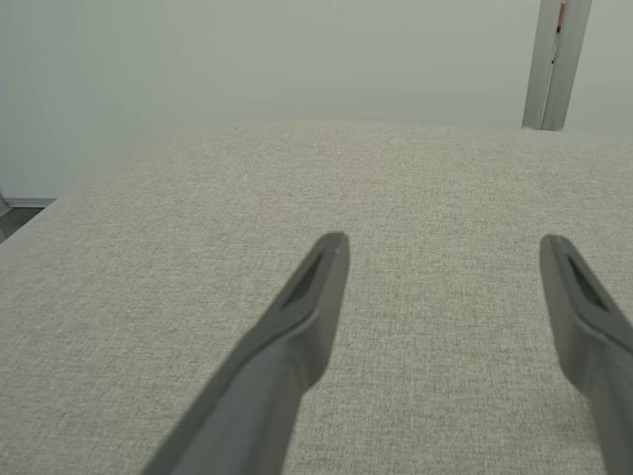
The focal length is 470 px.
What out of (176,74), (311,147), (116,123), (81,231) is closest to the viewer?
(81,231)

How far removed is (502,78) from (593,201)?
0.464 meters

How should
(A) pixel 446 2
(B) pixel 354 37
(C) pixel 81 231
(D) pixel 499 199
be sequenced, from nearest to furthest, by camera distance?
(D) pixel 499 199 < (C) pixel 81 231 < (A) pixel 446 2 < (B) pixel 354 37

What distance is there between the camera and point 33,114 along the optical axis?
0.893m

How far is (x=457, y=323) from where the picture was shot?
22.8 centimetres

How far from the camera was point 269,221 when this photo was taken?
0.323 metres

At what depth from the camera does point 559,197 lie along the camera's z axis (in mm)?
305

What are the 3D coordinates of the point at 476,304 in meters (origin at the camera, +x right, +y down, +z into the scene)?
(0.084, 0.036, 0.236)

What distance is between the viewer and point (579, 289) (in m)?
0.080

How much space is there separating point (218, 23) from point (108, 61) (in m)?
0.197

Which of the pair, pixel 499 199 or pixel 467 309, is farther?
pixel 499 199

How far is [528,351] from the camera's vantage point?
0.209 meters

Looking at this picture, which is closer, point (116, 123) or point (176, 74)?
point (176, 74)

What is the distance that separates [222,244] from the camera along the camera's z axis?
1.014 ft

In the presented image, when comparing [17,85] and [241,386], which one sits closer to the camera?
[241,386]

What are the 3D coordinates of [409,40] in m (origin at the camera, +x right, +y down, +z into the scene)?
(0.139, -0.303, 0.689)

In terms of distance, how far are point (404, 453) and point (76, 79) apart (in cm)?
84.8

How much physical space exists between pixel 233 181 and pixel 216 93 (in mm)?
482

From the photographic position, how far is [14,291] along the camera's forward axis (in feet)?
1.011

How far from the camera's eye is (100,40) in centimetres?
79.4

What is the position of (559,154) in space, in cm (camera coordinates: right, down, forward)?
(20.8, -7.3, 36.7)

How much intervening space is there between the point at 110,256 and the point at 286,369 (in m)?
0.268

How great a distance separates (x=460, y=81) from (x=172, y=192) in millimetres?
515
